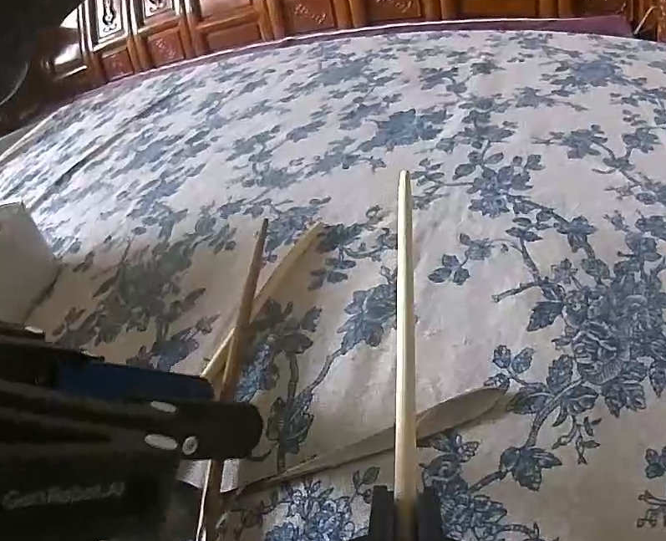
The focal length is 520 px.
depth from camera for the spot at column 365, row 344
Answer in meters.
0.191 metres
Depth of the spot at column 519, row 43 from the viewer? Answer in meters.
0.471 metres
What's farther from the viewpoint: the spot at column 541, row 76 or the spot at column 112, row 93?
the spot at column 112, row 93
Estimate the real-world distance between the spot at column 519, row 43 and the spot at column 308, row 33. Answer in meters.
0.867 metres
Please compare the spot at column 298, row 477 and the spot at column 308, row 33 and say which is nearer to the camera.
the spot at column 298, row 477
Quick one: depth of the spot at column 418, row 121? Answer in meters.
0.342 metres
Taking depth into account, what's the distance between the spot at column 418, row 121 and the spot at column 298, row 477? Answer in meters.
0.262 metres
